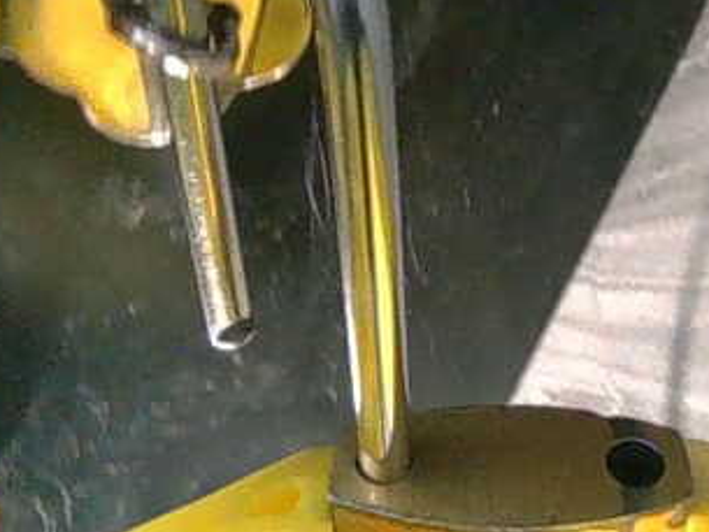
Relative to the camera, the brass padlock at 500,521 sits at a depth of 7.1 cm.
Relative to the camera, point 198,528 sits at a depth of 8.1 cm.
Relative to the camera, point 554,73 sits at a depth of 9.3 cm.
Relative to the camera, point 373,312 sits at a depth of 6.7 cm.
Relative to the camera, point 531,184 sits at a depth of 10.4 cm.
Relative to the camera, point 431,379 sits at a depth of 12.4 cm.
